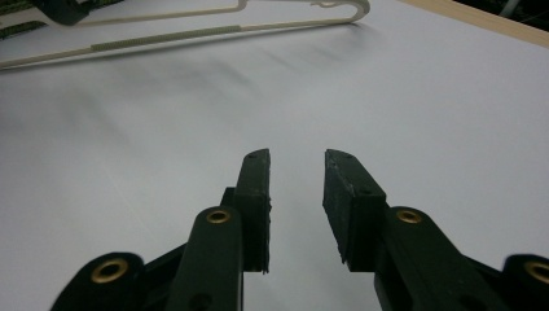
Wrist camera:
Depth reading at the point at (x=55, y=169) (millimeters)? 204
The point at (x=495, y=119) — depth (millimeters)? 228
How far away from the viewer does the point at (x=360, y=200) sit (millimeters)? 74
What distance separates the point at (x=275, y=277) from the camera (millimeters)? 156
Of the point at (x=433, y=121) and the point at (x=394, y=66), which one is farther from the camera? point at (x=394, y=66)
